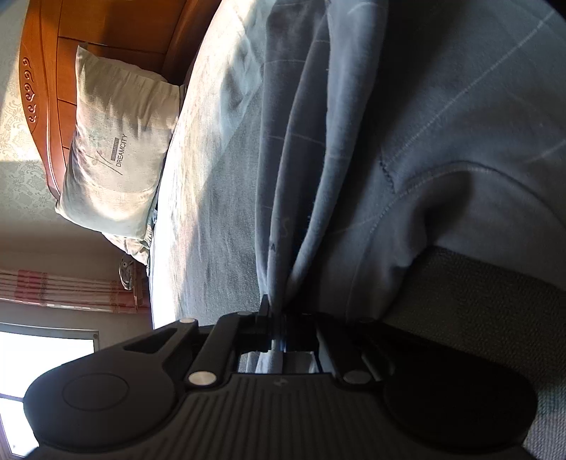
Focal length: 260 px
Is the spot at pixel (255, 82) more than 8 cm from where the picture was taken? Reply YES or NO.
YES

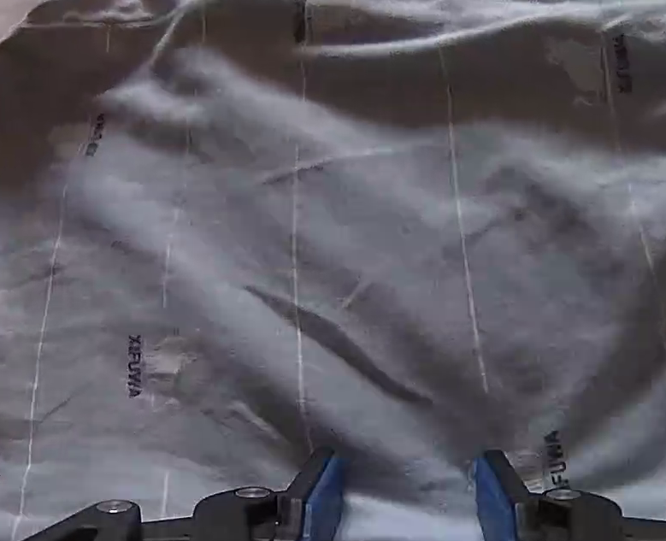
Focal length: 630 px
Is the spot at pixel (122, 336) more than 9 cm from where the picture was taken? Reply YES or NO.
YES

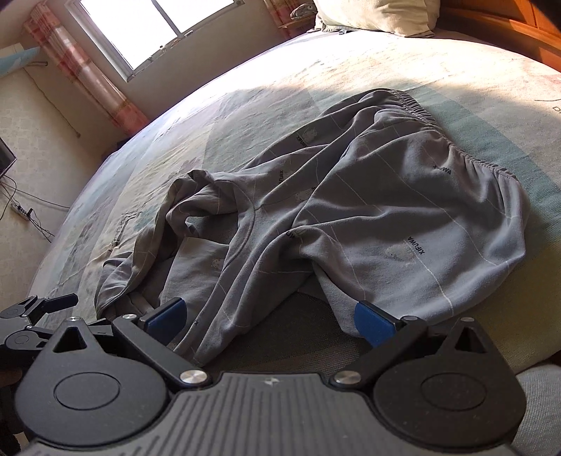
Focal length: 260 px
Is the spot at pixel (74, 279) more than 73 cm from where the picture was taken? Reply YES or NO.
NO

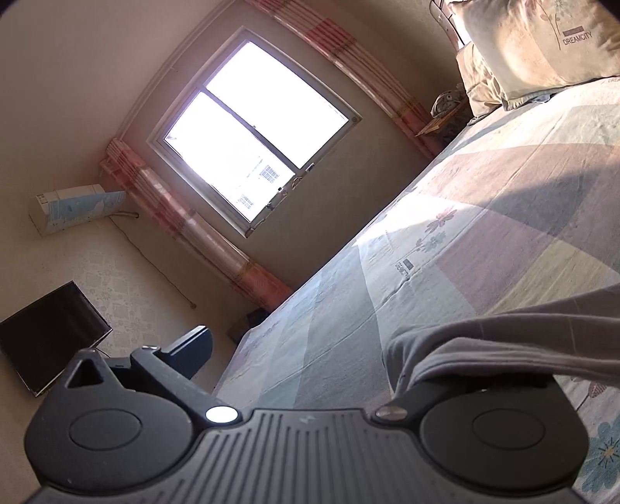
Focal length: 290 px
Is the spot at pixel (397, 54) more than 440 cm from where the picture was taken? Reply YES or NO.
NO

